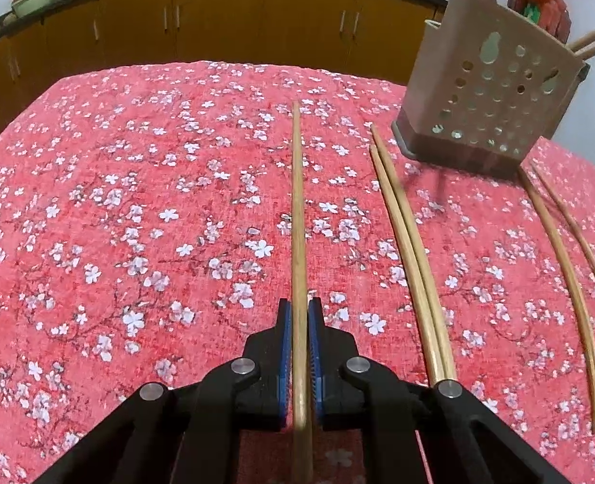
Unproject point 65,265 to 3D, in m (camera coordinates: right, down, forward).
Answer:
(-0.127, 0.014, 0.126)

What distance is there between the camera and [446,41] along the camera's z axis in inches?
5.58

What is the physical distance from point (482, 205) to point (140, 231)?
9.15 inches

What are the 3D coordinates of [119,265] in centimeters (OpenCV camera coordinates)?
(-9.1, 1.3, 13.3)

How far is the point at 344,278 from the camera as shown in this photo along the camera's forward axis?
145 millimetres

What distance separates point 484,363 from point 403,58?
1.388 metres

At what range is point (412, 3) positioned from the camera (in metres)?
0.879

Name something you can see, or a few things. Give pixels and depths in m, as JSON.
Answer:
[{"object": "beige perforated plastic utensil holder", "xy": [494, 89], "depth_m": 0.159}, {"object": "pale wooden chopstick", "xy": [297, 219], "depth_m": 0.161}, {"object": "red flower-print counter", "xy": [109, 228], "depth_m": 0.144}]

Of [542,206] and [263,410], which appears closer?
[263,410]

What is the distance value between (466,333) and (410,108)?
0.565ft

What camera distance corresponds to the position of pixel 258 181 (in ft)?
0.590

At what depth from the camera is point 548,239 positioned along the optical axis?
0.606 ft

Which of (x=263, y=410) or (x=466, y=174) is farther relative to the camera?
(x=466, y=174)

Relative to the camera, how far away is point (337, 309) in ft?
0.442

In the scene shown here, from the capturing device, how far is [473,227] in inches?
7.04

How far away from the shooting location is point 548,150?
0.304 meters

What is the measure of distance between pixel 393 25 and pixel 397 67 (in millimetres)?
217

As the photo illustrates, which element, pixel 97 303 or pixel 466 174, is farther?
pixel 466 174
